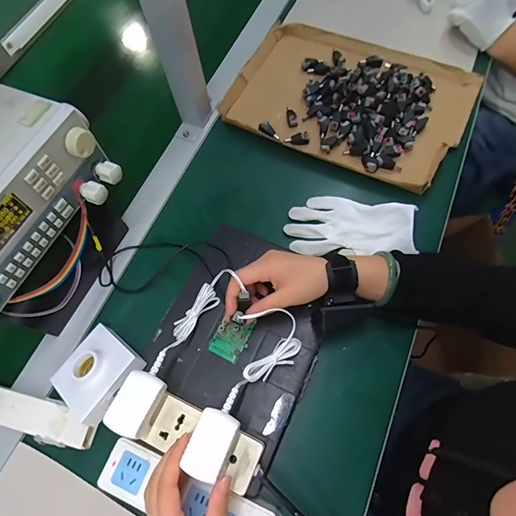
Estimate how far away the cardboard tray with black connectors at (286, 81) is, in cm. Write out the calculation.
Endpoints: (246, 62), (461, 138)
True size ≈ 38.7 cm
Size in pixels = √((461 − 246)² + (138 − 62)²) = 228 px
Focal length ≈ 360 px
Distance from the camera = focal length × true size ÷ size in pixels = 360 × 38.7 ÷ 228 = 61.1 cm
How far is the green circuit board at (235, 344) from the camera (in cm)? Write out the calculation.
Endpoints: (254, 319), (231, 363)
True size ≈ 6.1 cm
Size in pixels = √((254 − 231)² + (363 − 319)²) = 50 px
Distance from the camera = focal length × true size ÷ size in pixels = 360 × 6.1 ÷ 50 = 43.9 cm
